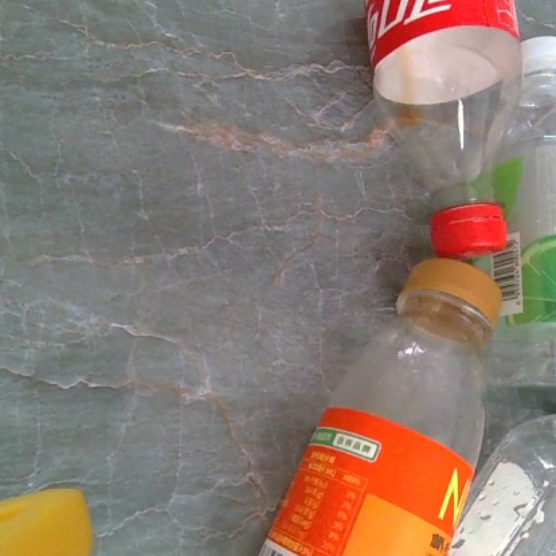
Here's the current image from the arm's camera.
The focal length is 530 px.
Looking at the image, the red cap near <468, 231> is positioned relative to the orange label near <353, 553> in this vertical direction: up.
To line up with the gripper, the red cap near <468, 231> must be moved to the left in this image.
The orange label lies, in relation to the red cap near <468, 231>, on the left side of it in the image.
